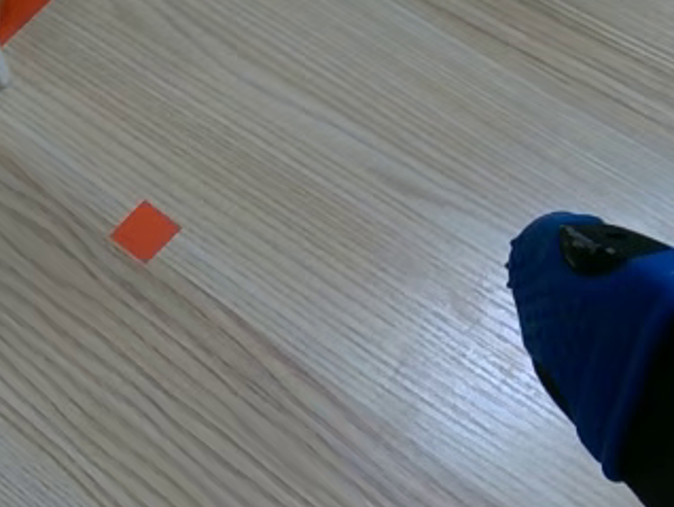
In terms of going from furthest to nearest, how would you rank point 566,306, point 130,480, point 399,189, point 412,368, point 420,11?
point 420,11 → point 399,189 → point 412,368 → point 130,480 → point 566,306

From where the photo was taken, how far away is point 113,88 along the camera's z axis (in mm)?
347

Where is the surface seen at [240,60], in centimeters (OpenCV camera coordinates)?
(-4.2, -8.4, 35.7)

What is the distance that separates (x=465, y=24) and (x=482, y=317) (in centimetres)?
13.6

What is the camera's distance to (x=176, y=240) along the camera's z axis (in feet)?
1.06

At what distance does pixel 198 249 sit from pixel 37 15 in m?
0.14

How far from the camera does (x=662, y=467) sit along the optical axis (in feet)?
0.31

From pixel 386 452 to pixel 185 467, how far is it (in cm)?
7.1

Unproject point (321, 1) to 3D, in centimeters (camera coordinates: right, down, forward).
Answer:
(-0.8, -11.4, 37.2)

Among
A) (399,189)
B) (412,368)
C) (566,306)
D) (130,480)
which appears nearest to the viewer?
(566,306)

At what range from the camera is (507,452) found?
0.30m

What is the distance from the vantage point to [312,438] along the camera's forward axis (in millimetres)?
300

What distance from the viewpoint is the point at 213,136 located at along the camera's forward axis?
0.34 m

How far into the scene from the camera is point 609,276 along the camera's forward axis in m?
0.10

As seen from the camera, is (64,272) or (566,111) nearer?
(64,272)

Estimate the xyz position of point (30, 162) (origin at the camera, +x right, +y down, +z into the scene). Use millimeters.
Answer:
(-126, -38, 331)

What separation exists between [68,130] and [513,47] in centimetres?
19.6

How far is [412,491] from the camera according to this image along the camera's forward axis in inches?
11.65

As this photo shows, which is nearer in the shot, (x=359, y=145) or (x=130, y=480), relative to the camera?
(x=130, y=480)

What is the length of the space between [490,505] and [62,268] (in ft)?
0.59

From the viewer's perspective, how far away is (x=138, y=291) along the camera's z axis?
1.032 ft

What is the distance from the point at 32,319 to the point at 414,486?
6.01 inches

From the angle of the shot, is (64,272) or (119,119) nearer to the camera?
(64,272)
